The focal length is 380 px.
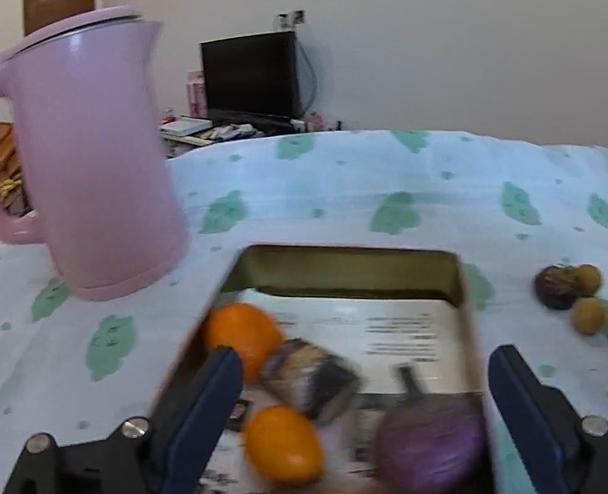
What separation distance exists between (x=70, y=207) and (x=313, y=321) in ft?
0.688

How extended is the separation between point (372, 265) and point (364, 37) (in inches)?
59.30

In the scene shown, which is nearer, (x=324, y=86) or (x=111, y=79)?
(x=111, y=79)

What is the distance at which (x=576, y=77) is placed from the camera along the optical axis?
36.67 inches

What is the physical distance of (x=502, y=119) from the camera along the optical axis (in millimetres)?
1199

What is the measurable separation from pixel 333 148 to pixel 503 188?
0.650 feet

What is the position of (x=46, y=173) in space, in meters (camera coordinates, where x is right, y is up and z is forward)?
(-0.206, 0.056, 0.241)

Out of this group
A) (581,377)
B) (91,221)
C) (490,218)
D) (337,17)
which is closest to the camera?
(581,377)

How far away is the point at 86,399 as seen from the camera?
0.200 meters

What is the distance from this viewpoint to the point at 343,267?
0.258 metres

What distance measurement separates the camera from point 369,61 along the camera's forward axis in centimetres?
146.8

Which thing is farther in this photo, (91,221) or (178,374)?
(91,221)

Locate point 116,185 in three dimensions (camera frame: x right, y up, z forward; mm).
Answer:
(-149, 47, 267)

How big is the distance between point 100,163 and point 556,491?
311 mm

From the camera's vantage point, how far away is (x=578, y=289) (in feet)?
0.736

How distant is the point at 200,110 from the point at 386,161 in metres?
2.191

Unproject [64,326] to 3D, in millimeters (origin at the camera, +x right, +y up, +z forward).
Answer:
(-203, -64, 263)

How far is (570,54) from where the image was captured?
90.9cm

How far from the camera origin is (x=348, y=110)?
1.658 meters

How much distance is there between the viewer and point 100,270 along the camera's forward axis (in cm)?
28.2

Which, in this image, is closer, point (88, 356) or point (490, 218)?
point (88, 356)

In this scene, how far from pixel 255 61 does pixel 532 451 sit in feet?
6.445

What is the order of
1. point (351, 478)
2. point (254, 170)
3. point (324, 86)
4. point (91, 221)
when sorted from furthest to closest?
1. point (324, 86)
2. point (254, 170)
3. point (91, 221)
4. point (351, 478)
